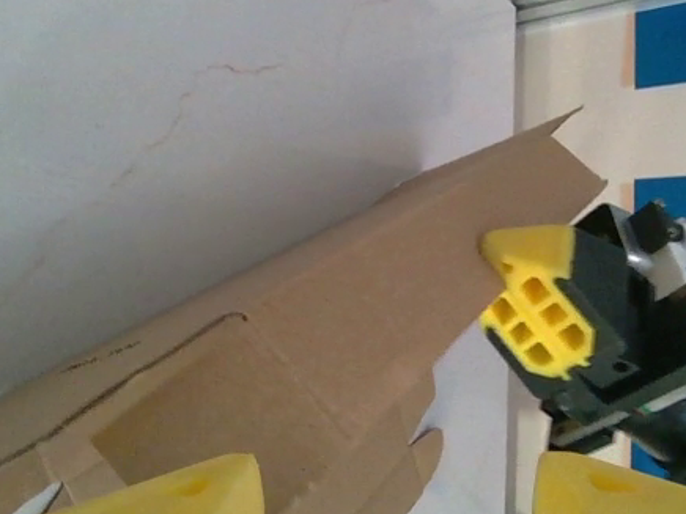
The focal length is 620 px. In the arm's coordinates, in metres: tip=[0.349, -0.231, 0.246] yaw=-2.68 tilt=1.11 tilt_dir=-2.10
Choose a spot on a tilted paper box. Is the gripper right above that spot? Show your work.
Tilted paper box: at (277, 349)
Where the gripper would land: (89, 428)
Offset right in the image ≈ 0.051 m
Offset up in the image ≈ 0.014 m
Image right, in the arm's axes = (cos(yaw), sin(yaw)) = (cos(-2.68), sin(-2.68)) = (-0.895, -0.445)
Image up, in the arm's axes = (-sin(yaw), cos(yaw)) = (0.445, -0.895)
Move = offset right * image right + offset up * image up = 0.051 * (-0.895, -0.445) + 0.014 * (0.445, -0.895) = (-0.039, -0.035) m
New position = tip + move = (0.349, -0.231) + (-0.039, -0.035) = (0.310, -0.266) m
Length of the move = sqrt((-0.039)^2 + (-0.035)^2) = 0.052 m
Lined up (within 0.02 m)? 0.052 >= 0.02, so no
